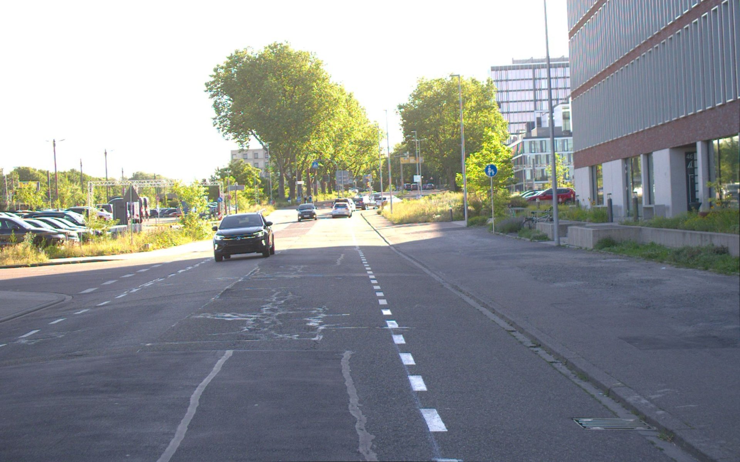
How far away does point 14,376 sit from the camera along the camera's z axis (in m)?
12.6

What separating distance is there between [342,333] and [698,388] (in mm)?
5973

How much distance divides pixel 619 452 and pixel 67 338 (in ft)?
34.1

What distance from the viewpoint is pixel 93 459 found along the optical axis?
7.89 m

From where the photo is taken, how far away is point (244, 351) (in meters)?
13.7

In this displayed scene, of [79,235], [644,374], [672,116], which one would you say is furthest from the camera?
[79,235]

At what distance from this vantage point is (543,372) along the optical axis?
12.0 metres

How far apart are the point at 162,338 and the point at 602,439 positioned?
8089 mm

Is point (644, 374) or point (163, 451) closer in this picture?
point (163, 451)

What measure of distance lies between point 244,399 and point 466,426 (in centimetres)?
203

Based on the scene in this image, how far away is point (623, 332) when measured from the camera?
14.5 metres

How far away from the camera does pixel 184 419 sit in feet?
30.6

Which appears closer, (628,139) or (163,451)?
(163,451)

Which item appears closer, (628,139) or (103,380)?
(103,380)

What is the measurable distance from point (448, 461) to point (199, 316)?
1130 cm

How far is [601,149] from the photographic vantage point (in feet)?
227

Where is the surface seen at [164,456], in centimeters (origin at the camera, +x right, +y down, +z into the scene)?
(-121, 137, 790)

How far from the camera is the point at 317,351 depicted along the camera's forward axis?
13604mm

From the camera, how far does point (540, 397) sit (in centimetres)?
1046

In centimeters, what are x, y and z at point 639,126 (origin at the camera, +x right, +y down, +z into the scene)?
(1170, -427, 5685)

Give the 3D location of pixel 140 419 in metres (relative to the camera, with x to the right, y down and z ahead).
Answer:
(-1.61, 1.36, 9.35)

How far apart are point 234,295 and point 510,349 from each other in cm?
1007

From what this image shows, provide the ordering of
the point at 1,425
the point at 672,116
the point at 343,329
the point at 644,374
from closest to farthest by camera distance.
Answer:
the point at 1,425, the point at 644,374, the point at 343,329, the point at 672,116
